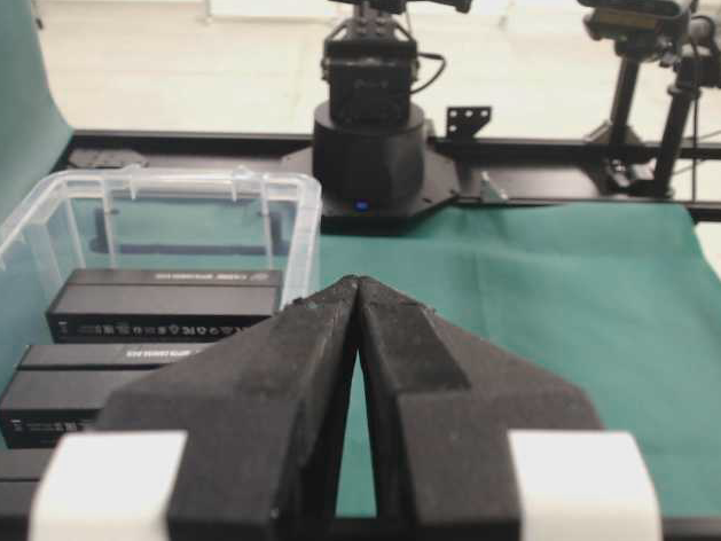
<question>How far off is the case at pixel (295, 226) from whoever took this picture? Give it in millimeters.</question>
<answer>479 mm or so.</answer>
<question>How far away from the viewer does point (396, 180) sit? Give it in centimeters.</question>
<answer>About 76.1 cm.</answer>
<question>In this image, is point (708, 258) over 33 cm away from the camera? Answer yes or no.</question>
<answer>Yes.</answer>
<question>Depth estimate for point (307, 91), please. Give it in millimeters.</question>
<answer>2940 mm, roughly.</answer>
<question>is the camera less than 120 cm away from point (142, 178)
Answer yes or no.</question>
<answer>Yes.</answer>
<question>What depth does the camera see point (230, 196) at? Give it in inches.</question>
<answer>The depth is 20.2 in.</answer>
